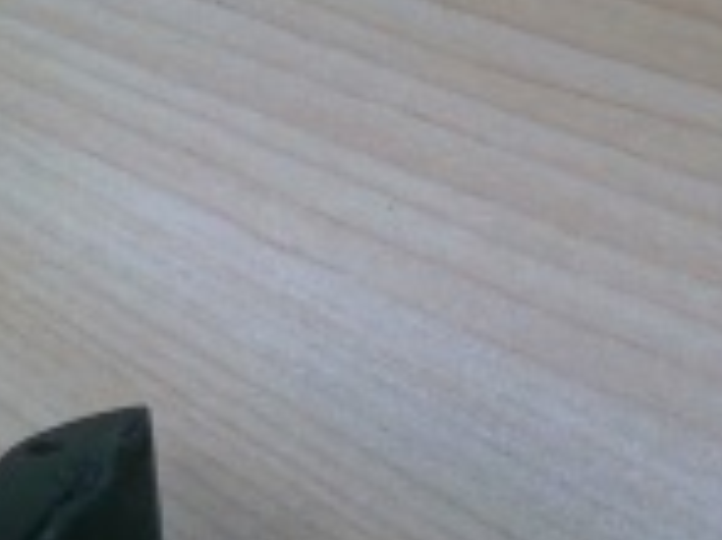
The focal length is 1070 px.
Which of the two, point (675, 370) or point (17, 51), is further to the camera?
point (17, 51)

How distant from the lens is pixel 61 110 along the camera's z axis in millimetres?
144

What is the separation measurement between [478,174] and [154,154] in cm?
4.0

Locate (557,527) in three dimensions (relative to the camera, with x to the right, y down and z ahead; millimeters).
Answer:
(20, 26, 105)

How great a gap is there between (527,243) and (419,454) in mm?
30

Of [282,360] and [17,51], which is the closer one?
[282,360]

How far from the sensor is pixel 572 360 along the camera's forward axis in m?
0.116

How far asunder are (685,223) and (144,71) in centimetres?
7.3

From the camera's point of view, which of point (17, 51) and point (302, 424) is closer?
point (302, 424)

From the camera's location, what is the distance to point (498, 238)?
126 mm

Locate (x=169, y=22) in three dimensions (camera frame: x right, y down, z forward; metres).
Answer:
(-0.025, -0.033, 0.152)

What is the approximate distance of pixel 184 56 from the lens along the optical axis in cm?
14.8

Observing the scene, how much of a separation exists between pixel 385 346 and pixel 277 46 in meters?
0.049

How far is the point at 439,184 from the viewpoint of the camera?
0.432ft

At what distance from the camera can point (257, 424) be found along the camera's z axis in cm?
11.5

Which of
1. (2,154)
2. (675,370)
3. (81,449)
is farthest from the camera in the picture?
(2,154)

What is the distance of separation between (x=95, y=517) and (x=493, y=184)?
71 millimetres

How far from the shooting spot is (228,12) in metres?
0.152

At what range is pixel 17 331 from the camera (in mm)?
124

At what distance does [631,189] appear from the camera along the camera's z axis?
5.07 inches

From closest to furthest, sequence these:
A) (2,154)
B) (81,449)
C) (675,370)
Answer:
(81,449) → (675,370) → (2,154)

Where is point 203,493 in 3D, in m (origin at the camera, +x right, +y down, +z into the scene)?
(-0.016, 0.023, 0.111)

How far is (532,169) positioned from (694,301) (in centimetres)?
2.7
